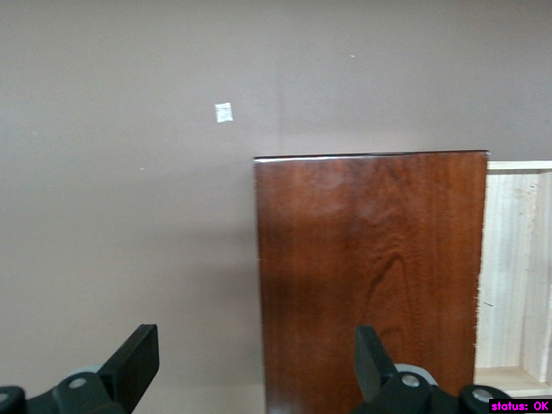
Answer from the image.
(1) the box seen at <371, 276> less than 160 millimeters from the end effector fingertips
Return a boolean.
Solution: False
